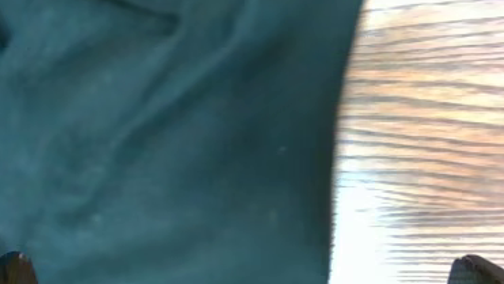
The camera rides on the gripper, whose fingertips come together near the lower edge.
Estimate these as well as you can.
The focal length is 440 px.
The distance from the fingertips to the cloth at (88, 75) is 153 mm.
